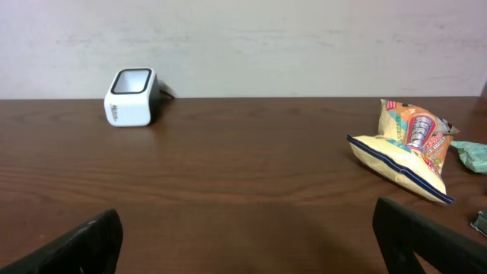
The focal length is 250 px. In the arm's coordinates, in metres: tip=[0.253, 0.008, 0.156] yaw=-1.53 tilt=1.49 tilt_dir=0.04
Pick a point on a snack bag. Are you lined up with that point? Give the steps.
Snack bag: at (403, 153)
Going straight down, the gripper lands: below the image
Offset right in the image ≈ 0.210 m
Offset up in the image ≈ 0.204 m
Image right, in the arm's axes = (cos(yaw), sin(yaw)) = (cos(-1.53), sin(-1.53)) = (0.041, -0.999)
Image up, in the arm's axes = (-sin(yaw), cos(yaw)) = (0.999, 0.041)
Move = offset right * image right + offset up * image up = 0.210 * (0.041, -0.999) + 0.204 * (0.999, 0.041) = (0.212, -0.201) m
Target = tip + move = (0.253, 0.008) + (0.212, -0.201) = (0.465, -0.193) m
Distance to move = sqrt(0.212^2 + (-0.201)^2) = 0.292 m
Lined up (within 0.02 m)? 0.292 >= 0.02, so no
